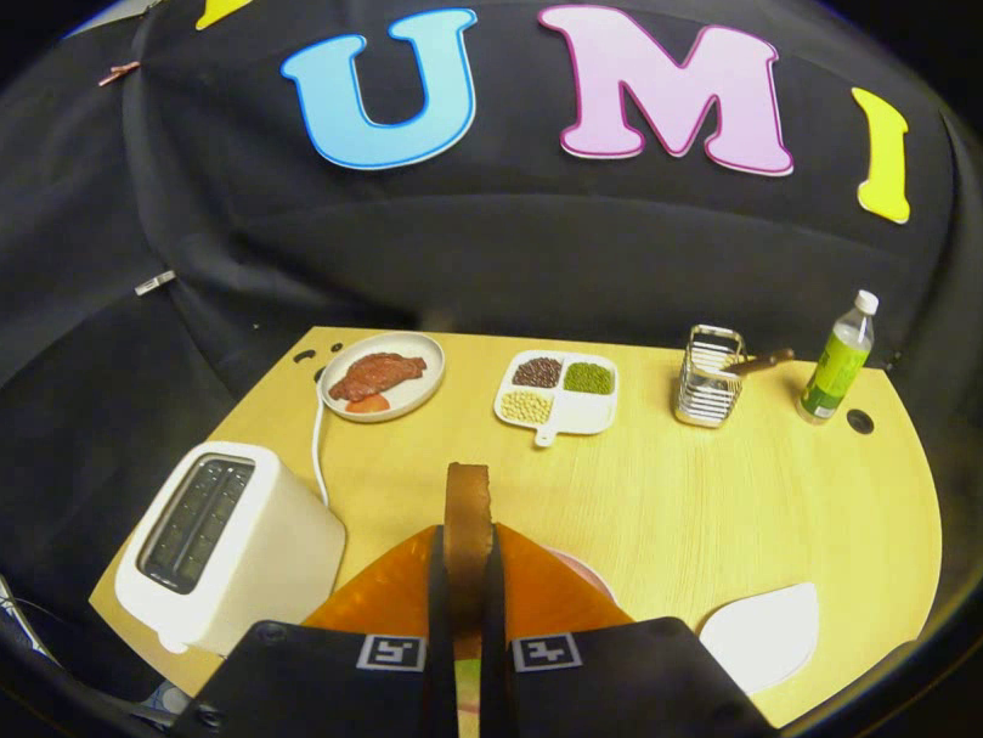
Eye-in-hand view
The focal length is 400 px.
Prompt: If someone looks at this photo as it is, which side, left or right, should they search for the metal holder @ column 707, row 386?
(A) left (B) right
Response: B

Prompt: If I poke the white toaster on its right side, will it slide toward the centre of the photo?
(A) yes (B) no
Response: B

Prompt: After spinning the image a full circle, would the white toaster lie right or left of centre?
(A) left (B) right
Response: A

